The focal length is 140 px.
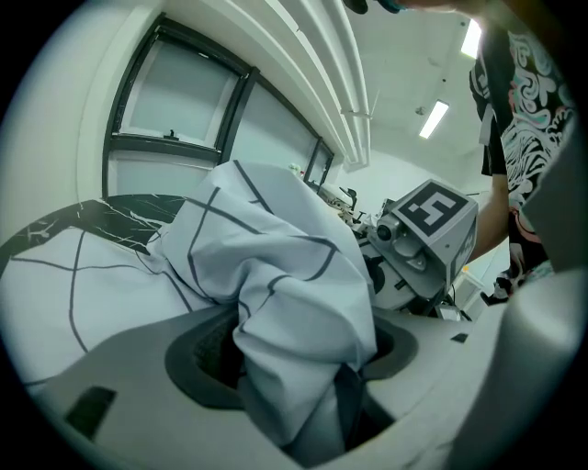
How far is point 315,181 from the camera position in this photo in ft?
9.567

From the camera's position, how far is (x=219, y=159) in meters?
1.033

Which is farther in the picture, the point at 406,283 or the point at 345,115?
the point at 345,115

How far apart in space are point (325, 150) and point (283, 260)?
3040 mm

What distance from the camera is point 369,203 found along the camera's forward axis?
3461 millimetres

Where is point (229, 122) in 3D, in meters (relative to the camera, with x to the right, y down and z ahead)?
(-0.524, -0.919, 0.916)

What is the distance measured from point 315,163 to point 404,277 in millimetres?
2837

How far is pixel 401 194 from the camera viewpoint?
118.30 inches

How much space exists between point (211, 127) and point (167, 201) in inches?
38.03

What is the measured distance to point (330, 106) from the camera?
1354mm

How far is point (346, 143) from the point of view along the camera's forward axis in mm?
2429

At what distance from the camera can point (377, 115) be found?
251.5 centimetres

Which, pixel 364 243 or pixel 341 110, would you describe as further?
pixel 341 110

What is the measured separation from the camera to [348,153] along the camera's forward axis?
2951 millimetres

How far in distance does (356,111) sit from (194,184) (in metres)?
2.021

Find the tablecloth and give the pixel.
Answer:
(276,303)

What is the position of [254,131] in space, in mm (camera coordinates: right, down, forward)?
(-378, -1026, 1200)

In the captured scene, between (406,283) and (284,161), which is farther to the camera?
(284,161)
